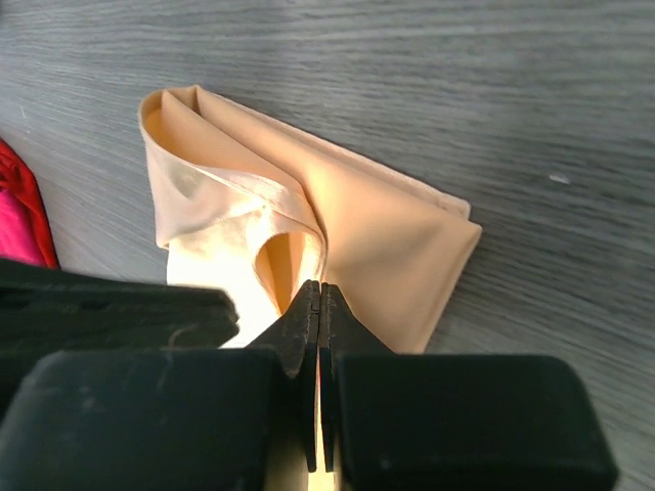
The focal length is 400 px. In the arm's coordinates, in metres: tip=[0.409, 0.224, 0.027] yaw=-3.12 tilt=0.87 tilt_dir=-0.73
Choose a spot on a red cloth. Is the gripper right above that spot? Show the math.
Red cloth: at (16, 178)
Going straight down, the gripper lands at: (339, 284)
Offset right in the picture ≈ -0.404 m
Offset up in the picture ≈ -0.001 m
Picture right, in the arm's axes = (cos(yaw), sin(yaw)) = (cos(-3.12), sin(-3.12)) = (-1.000, -0.022)
Picture up, in the arm's axes = (-sin(yaw), cos(yaw)) = (0.022, -1.000)
Move = offset right × picture right + offset up × picture up = -0.404 × (-1.000, -0.022) + (-0.001) × (0.022, -1.000) = (0.404, 0.010) m
Goal = tip + move = (0.409, 0.224) + (0.404, 0.010) = (0.813, 0.234) m
Distance to move = √(0.404² + 0.010²) = 0.404 m
Lined up (within 0.02 m)? 0.404 ≥ 0.02, so no
